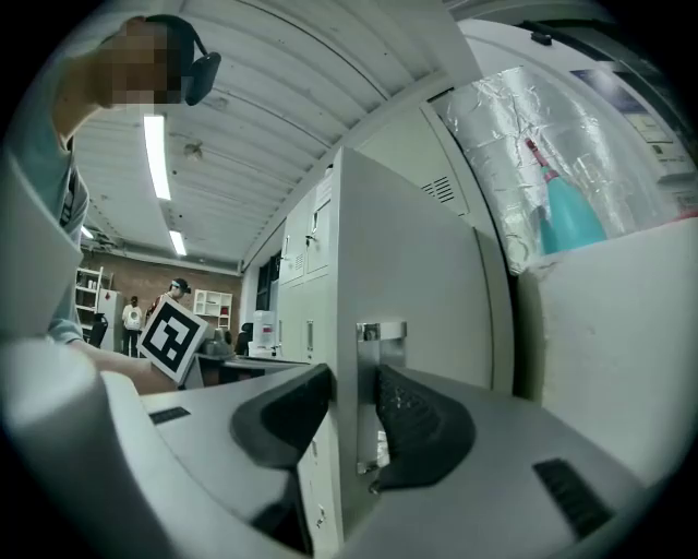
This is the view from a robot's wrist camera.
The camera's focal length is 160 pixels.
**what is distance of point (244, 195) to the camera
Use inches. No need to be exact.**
About 80 in.

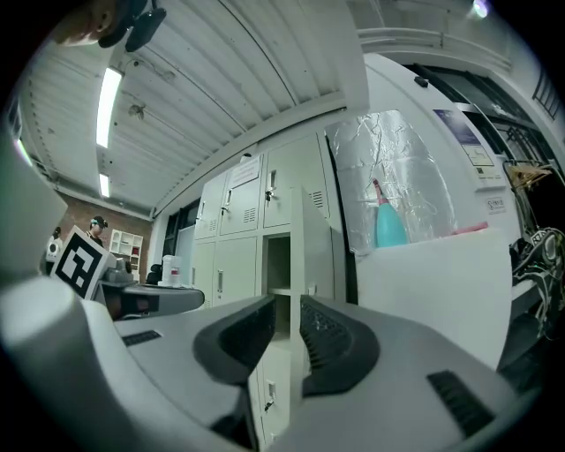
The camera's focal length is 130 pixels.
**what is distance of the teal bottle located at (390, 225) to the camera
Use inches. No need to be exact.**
About 12 in.

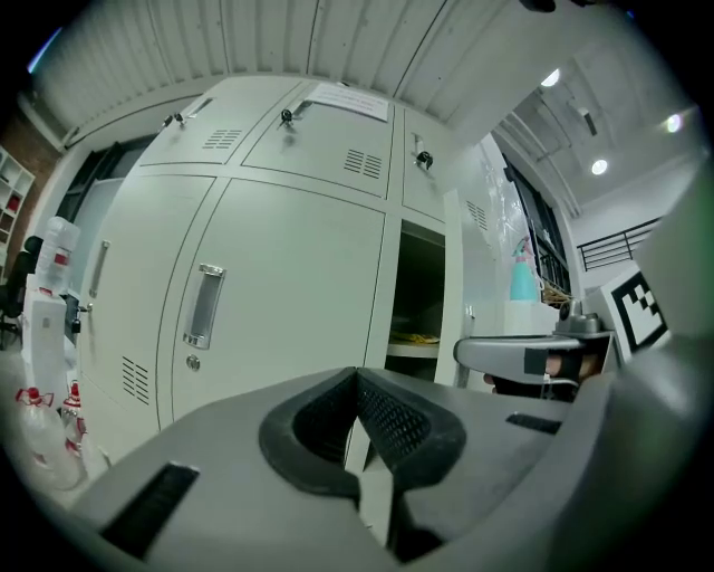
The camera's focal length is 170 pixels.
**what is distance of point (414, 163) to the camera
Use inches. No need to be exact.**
About 12 in.

